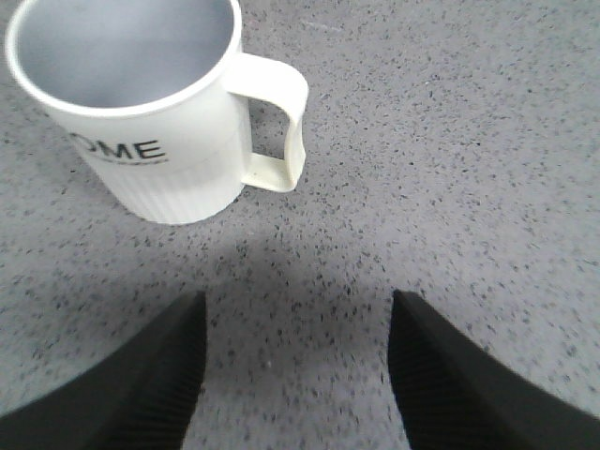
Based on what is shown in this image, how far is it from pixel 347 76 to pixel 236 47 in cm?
12.4

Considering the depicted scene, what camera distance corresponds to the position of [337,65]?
0.279 m

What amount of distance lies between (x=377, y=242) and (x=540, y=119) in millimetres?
125

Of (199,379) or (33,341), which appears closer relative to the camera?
(199,379)

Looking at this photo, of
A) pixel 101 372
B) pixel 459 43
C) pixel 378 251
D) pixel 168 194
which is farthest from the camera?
pixel 459 43

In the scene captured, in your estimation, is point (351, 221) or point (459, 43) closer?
point (351, 221)

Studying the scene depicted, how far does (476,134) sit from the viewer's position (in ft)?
0.855

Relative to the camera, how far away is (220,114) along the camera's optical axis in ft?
0.576

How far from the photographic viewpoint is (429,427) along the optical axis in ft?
0.289

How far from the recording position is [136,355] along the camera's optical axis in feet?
0.267

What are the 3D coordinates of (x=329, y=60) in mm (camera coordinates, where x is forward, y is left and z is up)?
(281, -20, 93)

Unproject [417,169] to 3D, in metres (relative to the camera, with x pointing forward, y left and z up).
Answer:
(0.250, -0.065, 0.024)

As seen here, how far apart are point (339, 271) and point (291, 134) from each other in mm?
73

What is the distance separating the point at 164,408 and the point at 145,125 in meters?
0.102

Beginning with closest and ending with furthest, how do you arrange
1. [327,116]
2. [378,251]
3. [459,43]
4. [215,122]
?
[215,122]
[378,251]
[327,116]
[459,43]

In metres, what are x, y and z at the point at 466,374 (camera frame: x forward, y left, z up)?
(0.077, -0.028, -0.027)

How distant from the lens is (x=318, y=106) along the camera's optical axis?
26.5cm

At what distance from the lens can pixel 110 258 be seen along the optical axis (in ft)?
0.736

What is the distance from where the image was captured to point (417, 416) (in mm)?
95

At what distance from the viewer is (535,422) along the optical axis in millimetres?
63

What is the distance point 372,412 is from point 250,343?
0.059 meters

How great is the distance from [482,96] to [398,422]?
187 millimetres

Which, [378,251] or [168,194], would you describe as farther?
[378,251]
